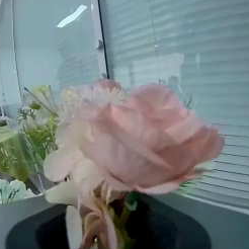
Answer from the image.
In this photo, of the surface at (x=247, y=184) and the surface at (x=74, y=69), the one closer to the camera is the surface at (x=247, y=184).
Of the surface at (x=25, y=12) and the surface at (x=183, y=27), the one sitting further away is the surface at (x=25, y=12).
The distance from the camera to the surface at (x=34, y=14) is 701 millimeters.
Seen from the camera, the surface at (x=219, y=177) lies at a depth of 337 millimeters.
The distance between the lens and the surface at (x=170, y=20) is 311 millimeters.
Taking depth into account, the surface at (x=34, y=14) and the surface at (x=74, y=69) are 572 millimeters apart.
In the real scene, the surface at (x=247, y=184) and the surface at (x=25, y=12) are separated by 1436 millimeters, point to point.
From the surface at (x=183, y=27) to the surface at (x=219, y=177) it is 362 millimeters.
